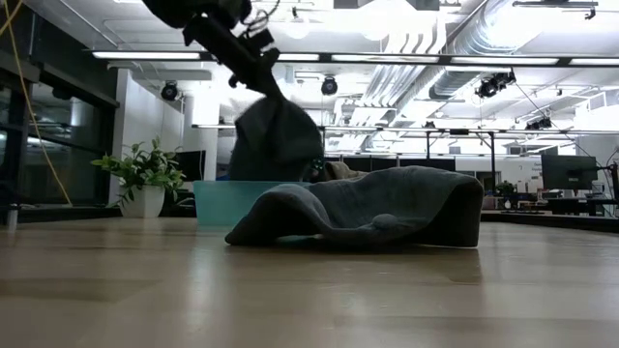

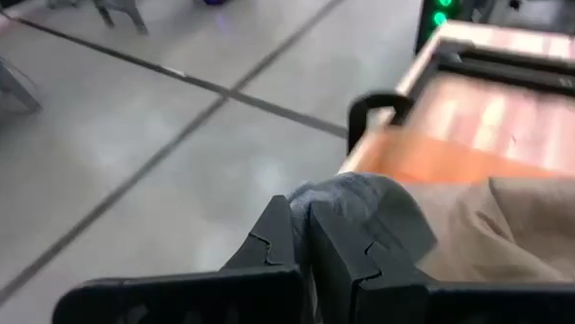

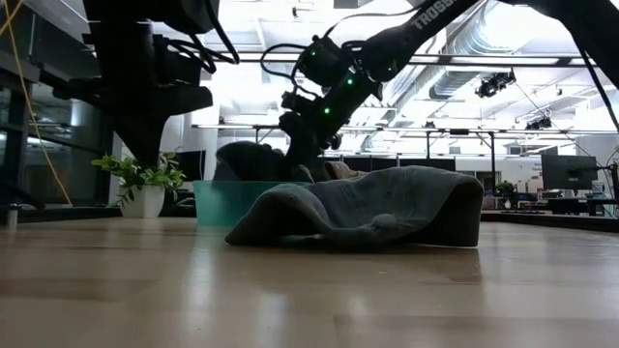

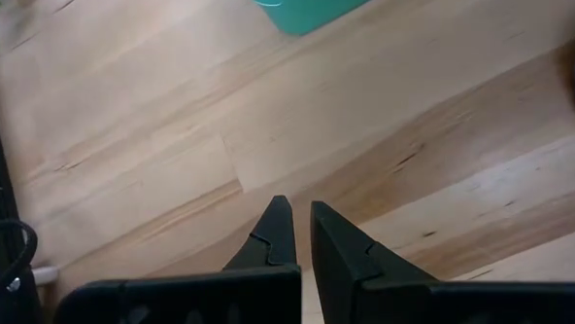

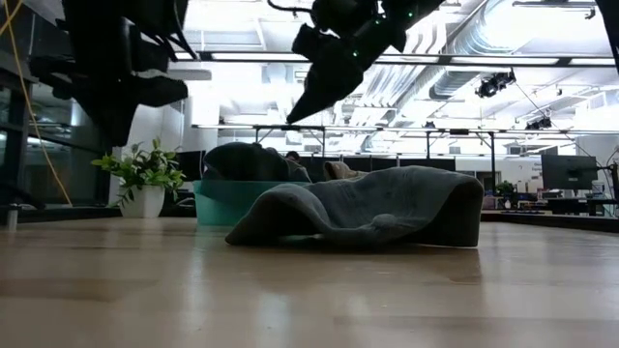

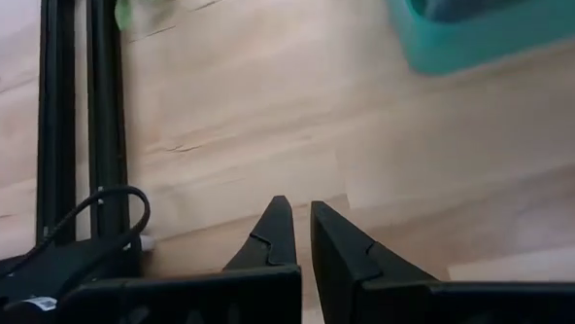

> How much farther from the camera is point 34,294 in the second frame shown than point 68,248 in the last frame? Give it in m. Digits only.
1.14
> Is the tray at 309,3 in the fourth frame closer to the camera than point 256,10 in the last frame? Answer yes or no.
yes
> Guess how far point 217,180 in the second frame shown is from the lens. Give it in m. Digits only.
1.64
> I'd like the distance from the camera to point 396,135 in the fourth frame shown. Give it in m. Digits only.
0.18
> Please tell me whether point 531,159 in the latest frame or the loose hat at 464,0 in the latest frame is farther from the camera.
point 531,159 in the latest frame
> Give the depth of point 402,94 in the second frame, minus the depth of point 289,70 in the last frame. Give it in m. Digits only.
0.25
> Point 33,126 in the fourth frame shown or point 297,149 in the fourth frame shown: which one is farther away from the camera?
point 33,126 in the fourth frame shown
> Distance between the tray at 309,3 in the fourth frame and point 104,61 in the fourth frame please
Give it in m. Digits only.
0.17
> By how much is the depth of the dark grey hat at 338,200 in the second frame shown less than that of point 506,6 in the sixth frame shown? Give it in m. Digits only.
0.04
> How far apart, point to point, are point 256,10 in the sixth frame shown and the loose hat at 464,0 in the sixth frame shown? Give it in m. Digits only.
0.17
